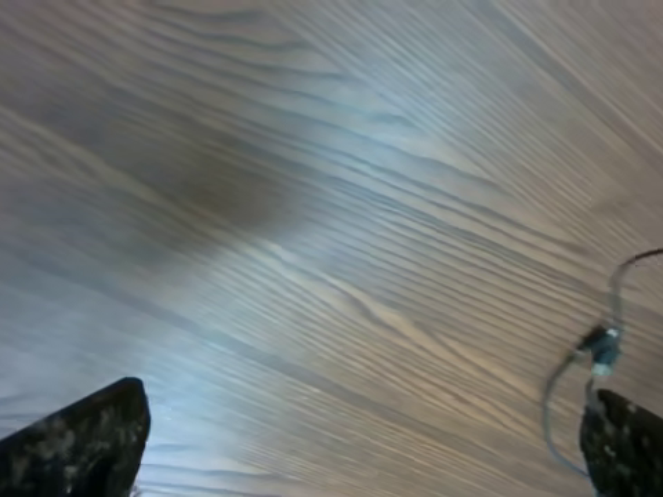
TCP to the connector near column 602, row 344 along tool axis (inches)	9.8
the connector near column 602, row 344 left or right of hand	right
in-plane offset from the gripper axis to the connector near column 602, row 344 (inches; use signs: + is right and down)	(8.1, 7.0)
